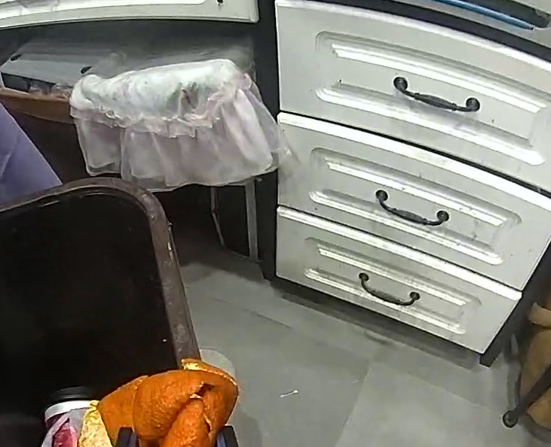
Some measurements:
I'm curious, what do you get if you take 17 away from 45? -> 28
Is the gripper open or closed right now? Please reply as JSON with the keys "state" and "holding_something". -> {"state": "partly closed around an object", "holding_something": true}
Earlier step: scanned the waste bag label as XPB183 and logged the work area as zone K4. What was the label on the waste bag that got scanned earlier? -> The waste bag label was scanned as XPB183.
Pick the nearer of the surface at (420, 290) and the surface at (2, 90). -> surface at (420, 290)
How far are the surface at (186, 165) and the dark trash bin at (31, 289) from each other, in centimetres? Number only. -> 40.0
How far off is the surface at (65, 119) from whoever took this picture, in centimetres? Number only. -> 84.3
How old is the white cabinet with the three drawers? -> I can't tell the cabinet's age from this photo.
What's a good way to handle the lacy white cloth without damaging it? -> Lift it gently, without snagging the lace.
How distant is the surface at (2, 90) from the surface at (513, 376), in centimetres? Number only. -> 124.5
